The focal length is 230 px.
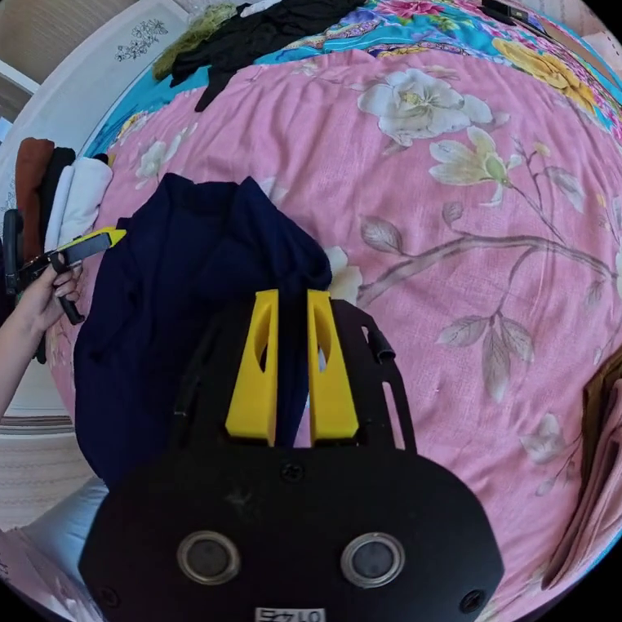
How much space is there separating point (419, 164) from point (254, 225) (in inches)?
5.34

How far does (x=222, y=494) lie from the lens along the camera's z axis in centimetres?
4.0

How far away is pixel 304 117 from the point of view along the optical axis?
0.18m

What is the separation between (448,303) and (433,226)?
0.05 meters

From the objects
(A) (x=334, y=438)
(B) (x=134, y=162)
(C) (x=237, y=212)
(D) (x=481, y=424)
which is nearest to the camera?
(A) (x=334, y=438)

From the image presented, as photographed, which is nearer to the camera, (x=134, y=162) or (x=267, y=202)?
(x=267, y=202)

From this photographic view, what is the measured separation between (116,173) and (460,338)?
2.082ft

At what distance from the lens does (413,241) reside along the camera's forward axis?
0.14 metres

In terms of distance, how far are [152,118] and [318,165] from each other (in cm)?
52.1

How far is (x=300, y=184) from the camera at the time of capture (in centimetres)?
17.3

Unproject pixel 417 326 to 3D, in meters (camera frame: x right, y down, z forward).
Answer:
(0.067, 0.010, 0.136)

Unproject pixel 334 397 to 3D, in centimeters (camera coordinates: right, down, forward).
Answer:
(0.8, 2.8, 7.0)

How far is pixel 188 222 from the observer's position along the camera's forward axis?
21.5 centimetres

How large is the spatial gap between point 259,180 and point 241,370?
182 millimetres

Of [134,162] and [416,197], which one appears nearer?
[416,197]

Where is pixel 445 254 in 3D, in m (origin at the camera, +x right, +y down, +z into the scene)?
(0.087, -0.035, 0.131)

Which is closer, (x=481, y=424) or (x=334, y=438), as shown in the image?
(x=334, y=438)

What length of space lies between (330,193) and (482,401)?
18.2cm

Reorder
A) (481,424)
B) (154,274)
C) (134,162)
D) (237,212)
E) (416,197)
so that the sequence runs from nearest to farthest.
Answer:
(481,424) < (416,197) < (237,212) < (154,274) < (134,162)

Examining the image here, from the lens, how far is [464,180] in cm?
12.5

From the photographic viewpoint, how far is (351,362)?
0.266 ft

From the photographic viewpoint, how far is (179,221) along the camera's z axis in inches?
8.63

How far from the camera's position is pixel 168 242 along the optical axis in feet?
0.73
